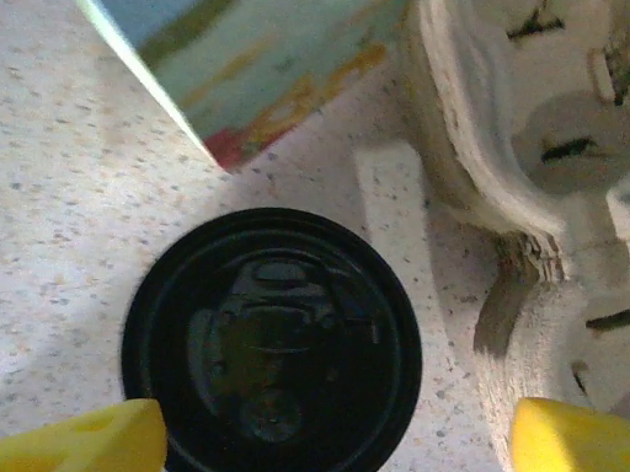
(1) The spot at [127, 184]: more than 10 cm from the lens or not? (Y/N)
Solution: Y
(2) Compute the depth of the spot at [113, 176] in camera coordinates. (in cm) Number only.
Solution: 21.1
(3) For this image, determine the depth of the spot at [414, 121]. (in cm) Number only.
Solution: 21.8
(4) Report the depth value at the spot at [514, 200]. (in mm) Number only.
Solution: 133
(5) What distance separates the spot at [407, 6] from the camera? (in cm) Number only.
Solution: 18.1
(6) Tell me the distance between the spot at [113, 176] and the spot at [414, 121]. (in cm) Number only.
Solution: 13.5
